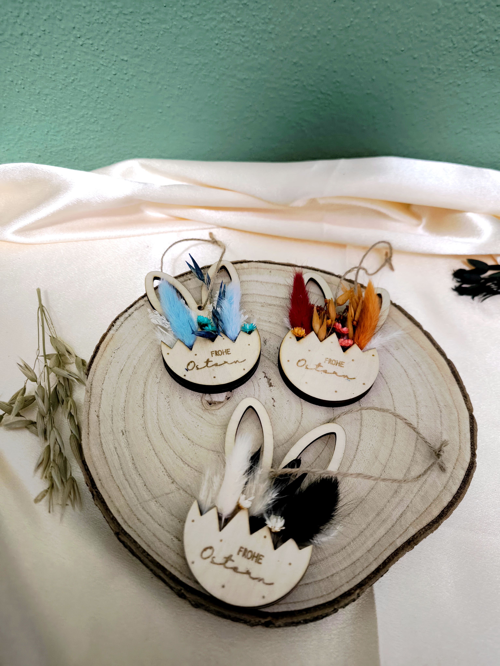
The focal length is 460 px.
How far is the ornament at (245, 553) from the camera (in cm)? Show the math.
Edge pixels: (263, 405), (205, 589)
True span ≈ 10.8 cm
Span in pixels = √((263 - 205)² + (589 - 405)²) = 193 px
Depth = focal length · true span / span in pixels = 460 · 10.8 / 193 = 25.7 cm
